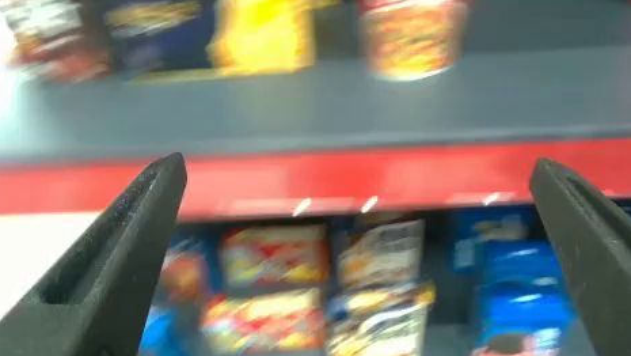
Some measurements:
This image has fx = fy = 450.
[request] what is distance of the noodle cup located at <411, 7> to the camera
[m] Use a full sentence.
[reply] Seen from the camera, the noodle cup located at <411, 7> lies at a depth of 0.333 meters.
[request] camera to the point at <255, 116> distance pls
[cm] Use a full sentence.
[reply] Seen from the camera, the point at <255, 116> lies at a depth of 34.2 centimeters.
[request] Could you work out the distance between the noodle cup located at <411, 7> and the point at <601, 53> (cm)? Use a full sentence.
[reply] The distance of the noodle cup located at <411, 7> from the point at <601, 53> is about 19.5 centimeters.
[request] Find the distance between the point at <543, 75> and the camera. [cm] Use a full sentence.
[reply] From where the picture was taken, the point at <543, 75> is about 37.2 centimeters away.
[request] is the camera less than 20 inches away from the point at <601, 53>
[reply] yes
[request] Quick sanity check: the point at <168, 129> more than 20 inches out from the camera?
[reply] no
